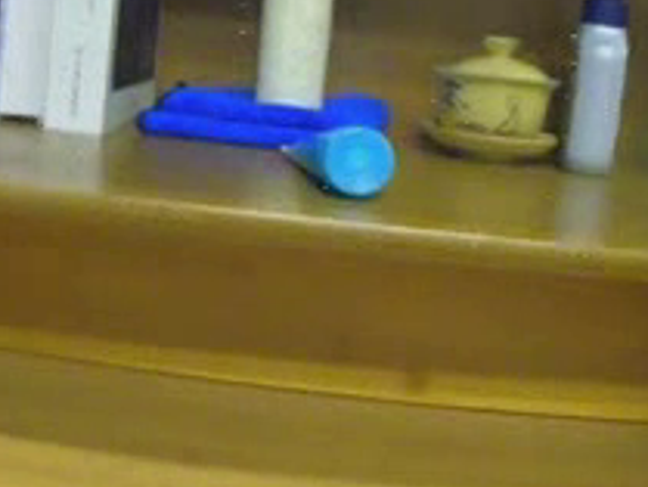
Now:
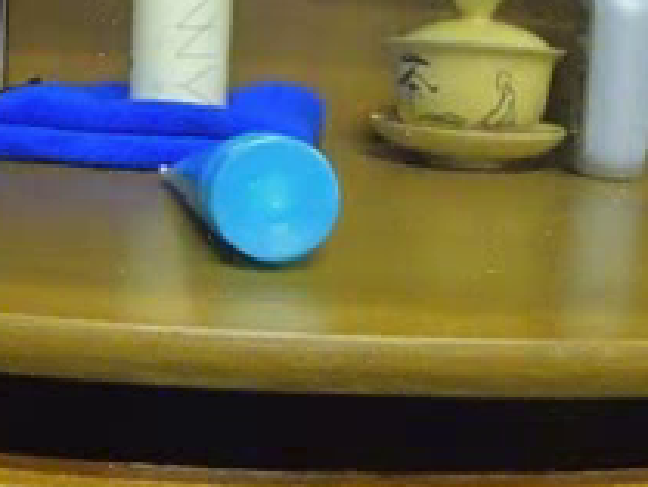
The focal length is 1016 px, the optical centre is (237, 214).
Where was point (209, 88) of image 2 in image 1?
[311, 97]
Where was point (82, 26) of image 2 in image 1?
[216, 43]
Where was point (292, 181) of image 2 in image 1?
[366, 151]
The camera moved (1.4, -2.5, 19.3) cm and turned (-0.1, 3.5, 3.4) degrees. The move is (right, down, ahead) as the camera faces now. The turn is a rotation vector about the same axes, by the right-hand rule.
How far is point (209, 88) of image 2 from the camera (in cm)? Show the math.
Match in image 1: (311, 97)
Lens distortion: too large to triangulate
Depth by eye ≈ 42.6 cm
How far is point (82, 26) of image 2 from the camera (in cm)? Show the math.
Match in image 1: (216, 43)
Lens distortion: too large to triangulate
Depth by eye ≈ 51.6 cm
